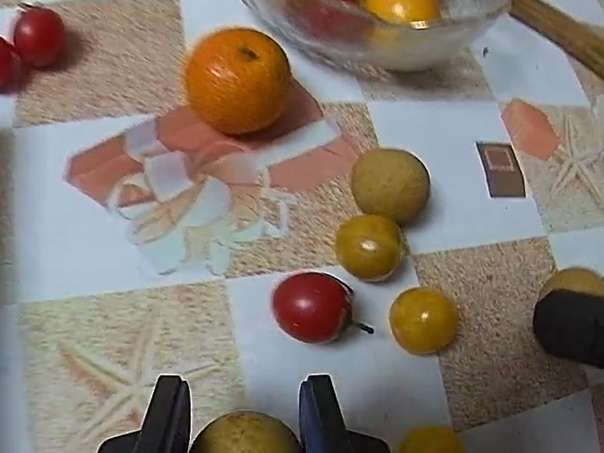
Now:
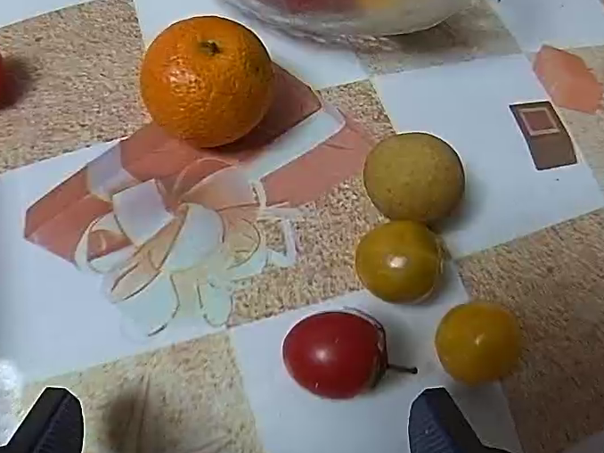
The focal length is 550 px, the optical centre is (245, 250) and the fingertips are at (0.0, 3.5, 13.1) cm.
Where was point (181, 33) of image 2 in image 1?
[226, 38]
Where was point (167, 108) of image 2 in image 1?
[206, 96]
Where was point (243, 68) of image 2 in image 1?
[270, 74]
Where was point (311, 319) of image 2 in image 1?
[298, 276]
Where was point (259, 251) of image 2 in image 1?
[258, 222]
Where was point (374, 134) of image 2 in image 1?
[362, 146]
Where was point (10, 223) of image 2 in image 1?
[52, 166]
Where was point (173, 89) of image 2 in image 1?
[213, 81]
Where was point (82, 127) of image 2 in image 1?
[125, 99]
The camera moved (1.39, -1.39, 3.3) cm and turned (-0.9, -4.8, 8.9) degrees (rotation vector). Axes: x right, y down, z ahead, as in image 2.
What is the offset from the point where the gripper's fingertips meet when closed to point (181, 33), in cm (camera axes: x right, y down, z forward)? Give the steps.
Match in image 1: (226, 38)
Lens distortion: noticeable, but triangulation still works here
With the camera's turn undone = (226, 38) rotated by (0.9, 4.8, -8.9) degrees = (239, 30)
Disparity in x = 239 - 181 = 58 px
Pixels from centre = 239 - 245 = -6 px
Depth = (focal length * move right - pixels from centre * move ahead) / disparity = (550 * 1.39 - (-6) * 3.3) / 58 = (764.5 - (-19.8)) / 58 = 784.3 / 58 = 13.5 cm
Right of the camera ~ -1.7 cm
Down from the camera ~ -5.7 cm
Offset = (right, down, depth) - fingertips = (-1.7, -5.7, 13.5) - (0.0, 3.5, 13.1) = (-1.7, -9.2, 0.4) cm
Would the fingertips close on that exact spot? no
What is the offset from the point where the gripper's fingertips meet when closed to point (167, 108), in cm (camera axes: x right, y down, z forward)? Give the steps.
Match in image 1: (206, 96)
Lens distortion: small
With the camera's turn undone = (206, 96) rotated by (0.9, 4.8, -8.9) degrees = (228, 92)
Disparity in x = 228 - 167 = 61 px
Pixels from centre = 228 - 245 = -17 px
Depth = (focal length * move right - pixels from centre * move ahead) / disparity = (550 * 1.39 - (-17) * 3.3) / 61 = (764.5 - (-56.1)) / 61 = 820.6 / 61 = 13.5 cm
Right of the camera = (x - centre x) * depth / focal length = (167 - 245) * 13.5 / 550 = -1.9 cm
Down from the camera = (y - centre y) * depth / focal length = (108 - 250) * 13.5 / 550 = -3.5 cm
Offset = (right, down, depth) - fingertips = (-1.9, -3.5, 13.5) - (0.0, 3.5, 13.1) = (-1.9, -7.0, 0.4) cm
Would the fingertips close on that exact spot? no
